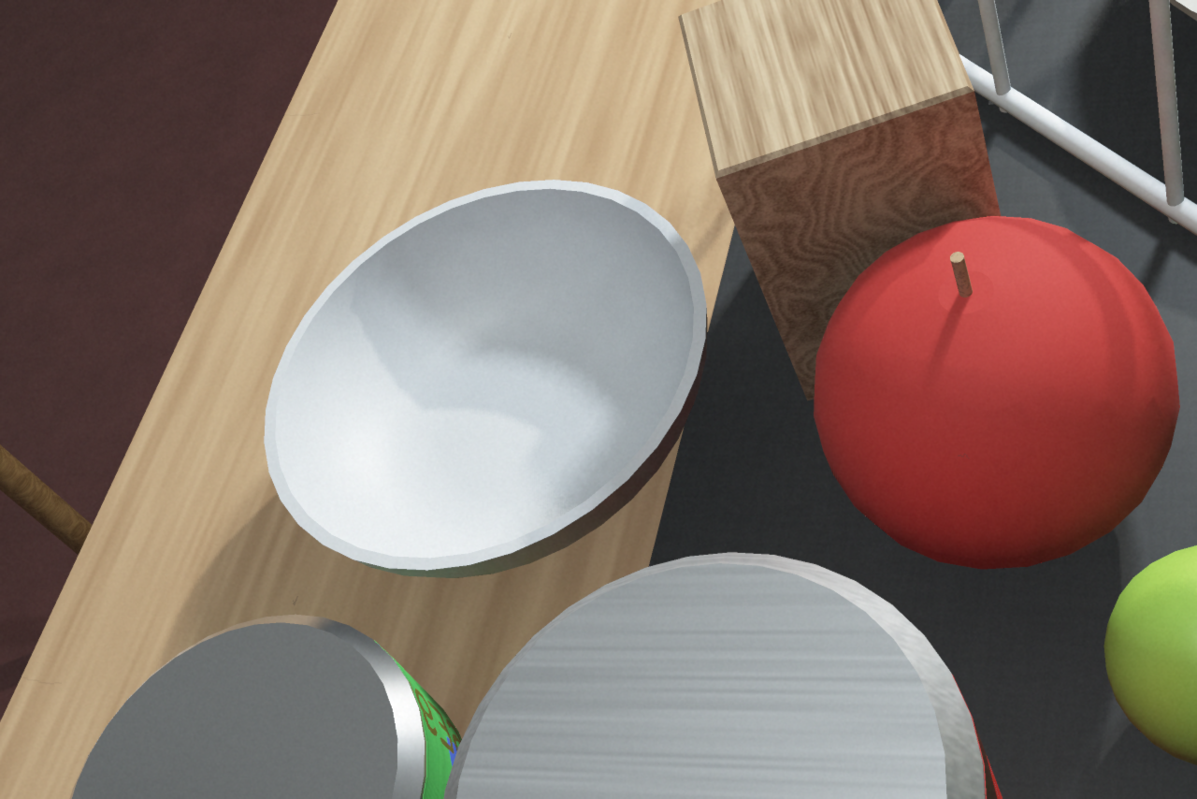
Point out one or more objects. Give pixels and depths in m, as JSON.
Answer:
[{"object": "block", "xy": [833, 142], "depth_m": 0.303}]

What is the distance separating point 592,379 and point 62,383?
149.9cm

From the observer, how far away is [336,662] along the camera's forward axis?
1.072ft

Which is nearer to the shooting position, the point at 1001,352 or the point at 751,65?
the point at 1001,352

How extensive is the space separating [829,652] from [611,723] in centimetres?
3.1

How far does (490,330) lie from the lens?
0.408m

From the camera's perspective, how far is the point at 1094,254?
294 mm

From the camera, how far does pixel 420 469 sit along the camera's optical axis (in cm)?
39.0

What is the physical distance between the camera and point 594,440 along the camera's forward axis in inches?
14.82

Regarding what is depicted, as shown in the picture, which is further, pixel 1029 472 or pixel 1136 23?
pixel 1136 23

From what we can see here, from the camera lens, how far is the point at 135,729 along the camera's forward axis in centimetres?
33.5

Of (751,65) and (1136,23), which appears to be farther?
(1136,23)

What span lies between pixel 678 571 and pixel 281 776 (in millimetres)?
133

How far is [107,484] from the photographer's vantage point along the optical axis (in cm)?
163.8

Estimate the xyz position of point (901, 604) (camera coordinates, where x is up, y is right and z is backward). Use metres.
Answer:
(-0.043, 0.064, -0.328)

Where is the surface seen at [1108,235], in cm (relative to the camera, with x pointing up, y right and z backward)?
(3.9, 12.0, -36.5)

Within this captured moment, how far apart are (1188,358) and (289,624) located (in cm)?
20.4

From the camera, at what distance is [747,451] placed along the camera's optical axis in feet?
1.195
